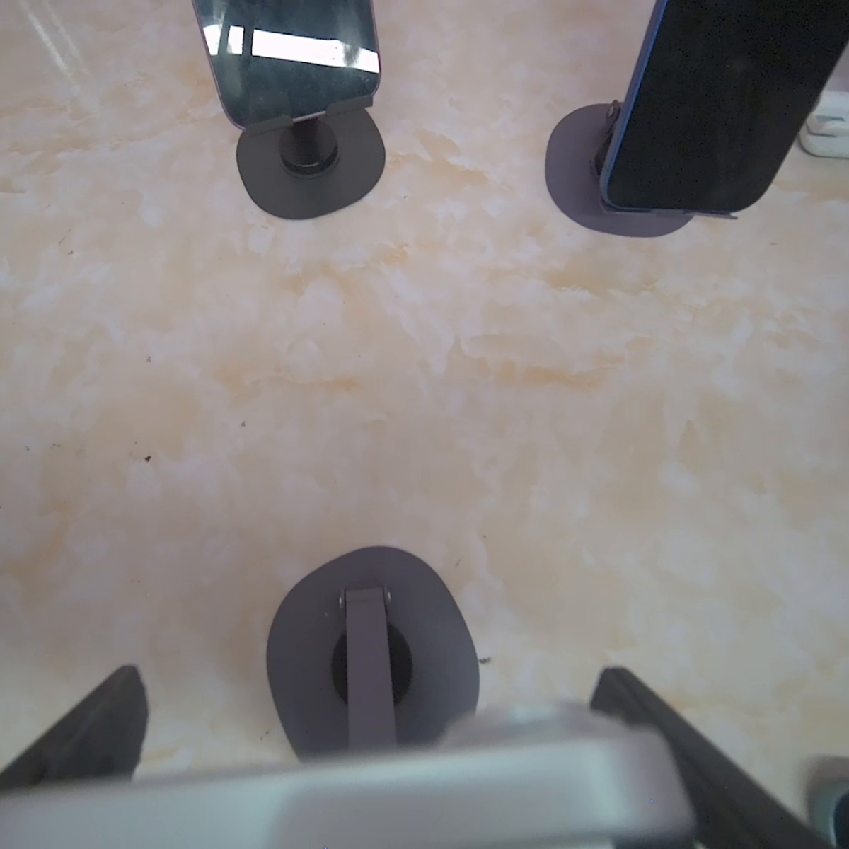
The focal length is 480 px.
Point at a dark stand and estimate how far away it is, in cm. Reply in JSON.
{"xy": [311, 166], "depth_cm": 26.3}
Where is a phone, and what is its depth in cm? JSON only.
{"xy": [736, 63], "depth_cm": 17.8}
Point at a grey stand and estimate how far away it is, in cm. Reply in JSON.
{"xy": [373, 664], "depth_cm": 16.9}
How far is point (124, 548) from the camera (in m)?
0.213
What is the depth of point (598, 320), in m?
0.234
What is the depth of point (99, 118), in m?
0.289
